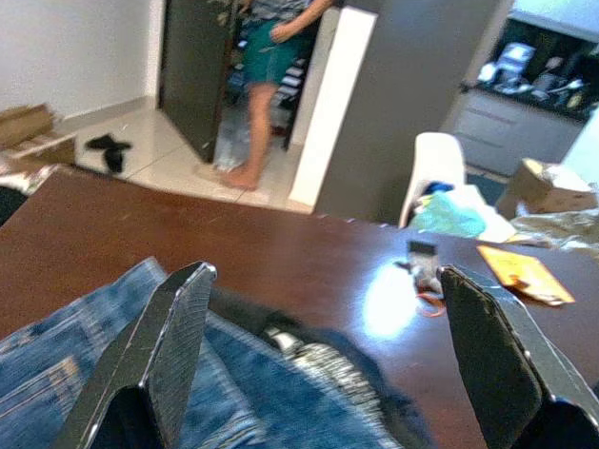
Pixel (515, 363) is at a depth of 7.3 cm.
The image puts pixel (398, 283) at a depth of 56.4 cm.
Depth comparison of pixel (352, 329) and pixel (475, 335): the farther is pixel (352, 329).
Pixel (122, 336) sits 7.6 cm from the camera.
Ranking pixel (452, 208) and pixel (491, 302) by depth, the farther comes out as pixel (452, 208).
